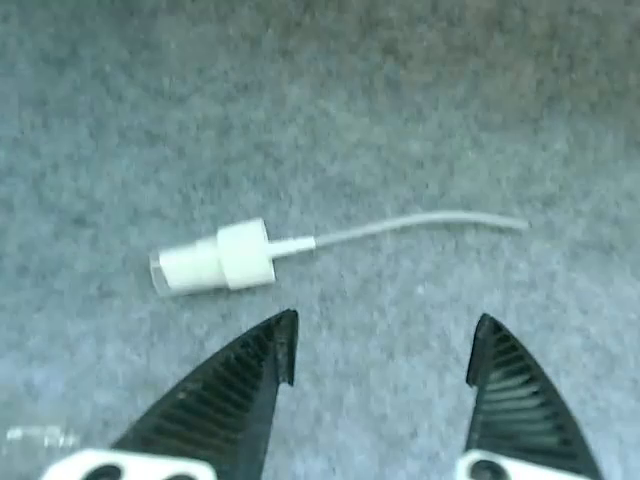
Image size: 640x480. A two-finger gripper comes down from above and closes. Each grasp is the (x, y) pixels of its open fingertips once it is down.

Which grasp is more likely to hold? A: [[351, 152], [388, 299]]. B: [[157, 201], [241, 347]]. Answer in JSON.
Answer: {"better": "B", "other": "misses"}

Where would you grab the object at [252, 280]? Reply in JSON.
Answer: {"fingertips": [[227, 202], [258, 316]]}

